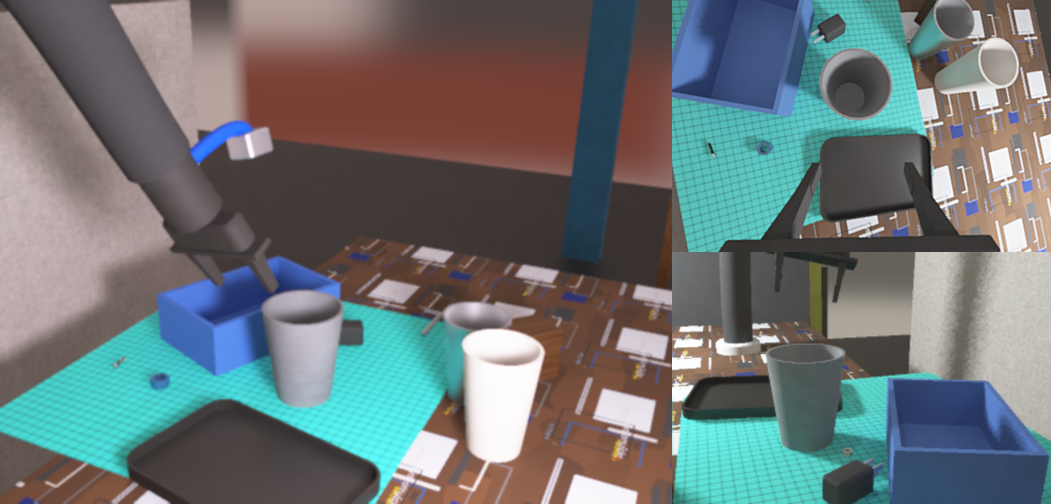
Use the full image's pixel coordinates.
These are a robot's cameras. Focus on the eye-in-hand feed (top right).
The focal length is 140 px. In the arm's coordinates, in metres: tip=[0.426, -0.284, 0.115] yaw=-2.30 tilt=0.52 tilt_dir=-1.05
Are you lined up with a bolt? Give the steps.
Bolt: at (711, 149)
Where the gripper would land: (848, 140)
Offset right in the image: about -0.208 m
Offset up in the image: about -0.009 m
Image right, in the arm's axes = (cos(yaw), sin(yaw)) = (cos(-2.30), sin(-2.30)) = (-0.666, -0.746)
Image up, in the arm's axes = (-sin(yaw), cos(yaw)) = (0.746, -0.666)
Move = offset right * image right + offset up * image up = -0.208 * (-0.666, -0.746) + (-0.009) * (0.746, -0.666) = (0.132, 0.161) m
New position = tip + move = (0.426, -0.284) + (0.132, 0.161) = (0.558, -0.123) m
Length of the move = sqrt(0.132^2 + 0.161^2) = 0.208 m
Lined up (within 0.02 m)? 0.208 >= 0.02, so no
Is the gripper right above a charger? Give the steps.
Charger: at (830, 29)
Where the gripper would land: (848, 140)
Offset right in the image: about -0.036 m
Offset up in the image: about 0.193 m
Image right, in the arm's axes = (cos(yaw), sin(yaw)) = (cos(-2.30), sin(-2.30)) = (-0.666, -0.746)
Image up, in the arm's axes = (-sin(yaw), cos(yaw)) = (0.746, -0.666)
Move = offset right * image right + offset up * image up = -0.036 * (-0.666, -0.746) + 0.193 * (0.746, -0.666) = (0.168, -0.102) m
New position = tip + move = (0.426, -0.284) + (0.168, -0.102) = (0.594, -0.386) m
Length of the move = sqrt(0.168^2 + (-0.102)^2) = 0.197 m
Lined up (within 0.02 m)? 0.197 >= 0.02, so no
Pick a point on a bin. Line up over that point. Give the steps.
Bin: at (742, 39)
Where the gripper would land: (848, 140)
Offset right in the image: about -0.177 m
Offset up in the image: about 0.170 m
Image right, in the arm's axes = (cos(yaw), sin(yaw)) = (cos(-2.30), sin(-2.30)) = (-0.666, -0.746)
Image up, in the arm's axes = (-sin(yaw), cos(yaw)) = (0.746, -0.666)
Move = offset right * image right + offset up * image up = -0.177 * (-0.666, -0.746) + 0.170 * (0.746, -0.666) = (0.245, 0.019) m
New position = tip + move = (0.426, -0.284) + (0.245, 0.019) = (0.671, -0.265) m
Length of the move = sqrt(0.245^2 + 0.019^2) = 0.246 m
Lined up to begin with (within 0.02 m)? 0.246 >= 0.02, so no
